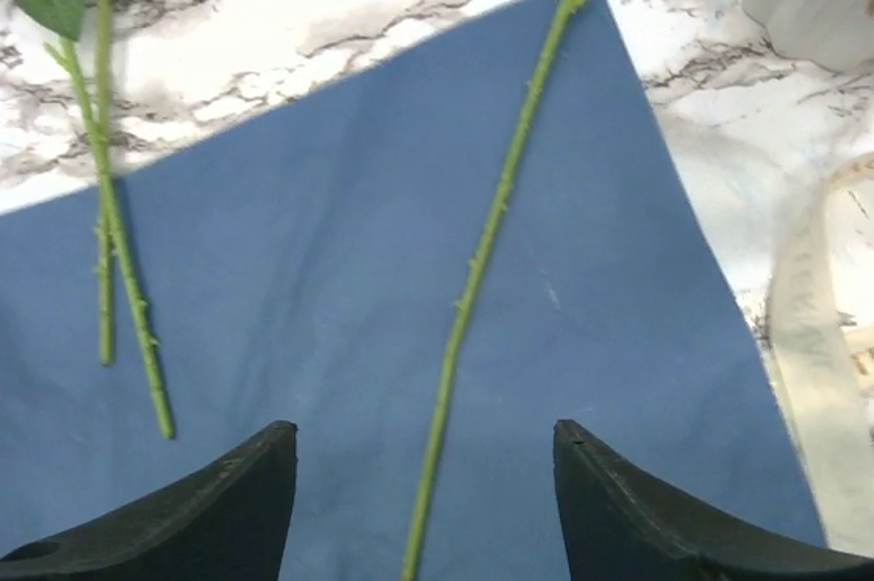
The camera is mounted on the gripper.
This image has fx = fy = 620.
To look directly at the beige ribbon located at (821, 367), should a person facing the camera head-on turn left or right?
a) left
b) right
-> a
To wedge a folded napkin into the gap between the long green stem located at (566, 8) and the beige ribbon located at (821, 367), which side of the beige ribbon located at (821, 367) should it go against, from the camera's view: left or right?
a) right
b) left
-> b
